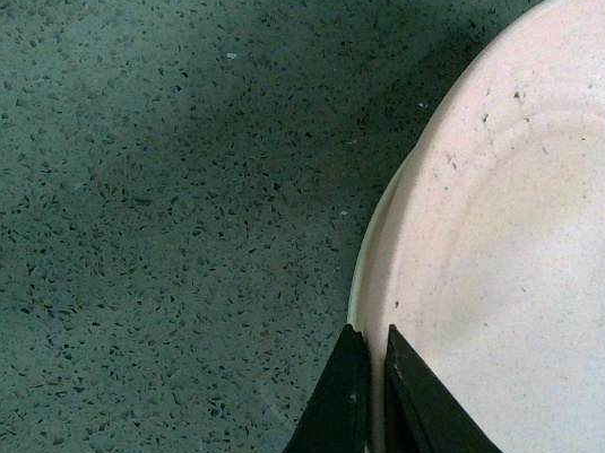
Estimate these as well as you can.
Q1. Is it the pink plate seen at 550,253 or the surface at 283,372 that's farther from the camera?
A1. The surface at 283,372

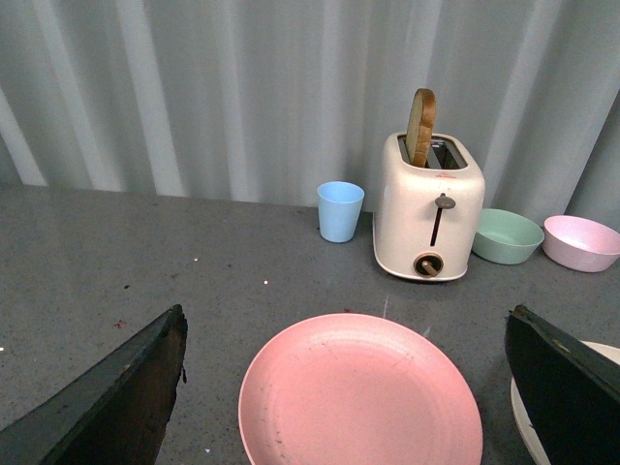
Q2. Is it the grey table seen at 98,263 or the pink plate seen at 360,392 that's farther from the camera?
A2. The grey table

